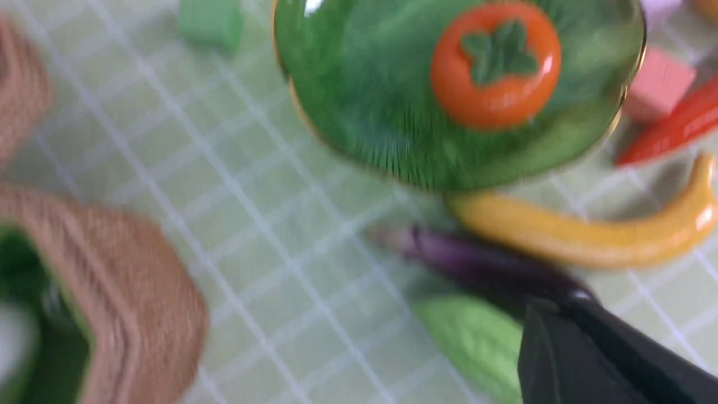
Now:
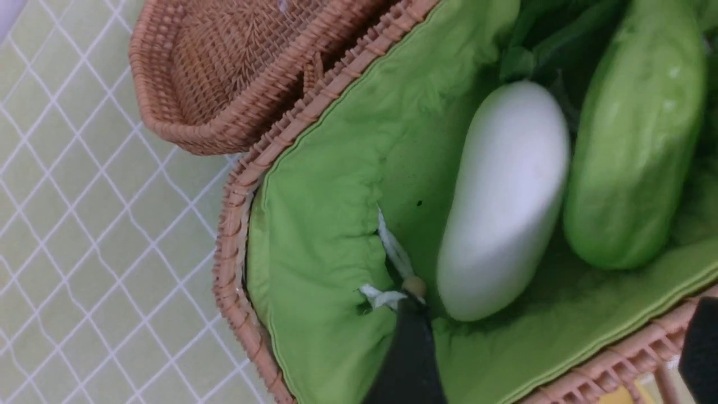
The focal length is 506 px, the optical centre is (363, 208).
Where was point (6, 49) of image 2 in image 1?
out of view
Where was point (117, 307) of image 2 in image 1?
out of view
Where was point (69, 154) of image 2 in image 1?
out of view
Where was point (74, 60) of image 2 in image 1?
out of view
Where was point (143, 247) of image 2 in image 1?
out of view
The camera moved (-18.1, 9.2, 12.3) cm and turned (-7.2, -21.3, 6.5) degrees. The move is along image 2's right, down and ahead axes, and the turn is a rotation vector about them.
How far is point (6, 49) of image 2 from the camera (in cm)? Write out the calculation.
Match in image 1: out of view, so can't triangulate
Depth by eye: about 47.2 cm
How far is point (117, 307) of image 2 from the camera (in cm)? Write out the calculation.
Match in image 1: out of view, so can't triangulate
Depth by eye: about 42.8 cm
